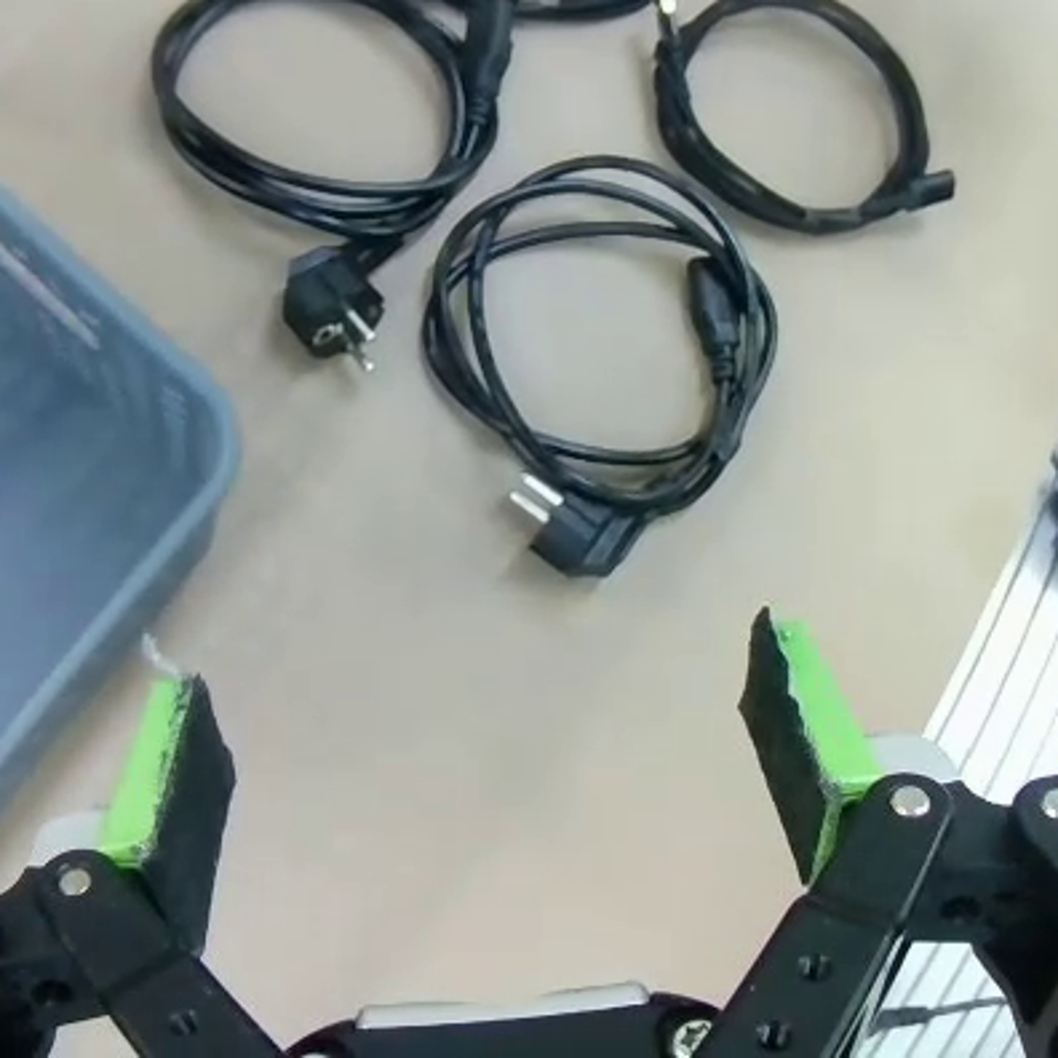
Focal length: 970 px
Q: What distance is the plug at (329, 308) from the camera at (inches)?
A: It's about 14.7 in away.
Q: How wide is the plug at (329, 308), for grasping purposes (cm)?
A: Roughly 4.0 cm.
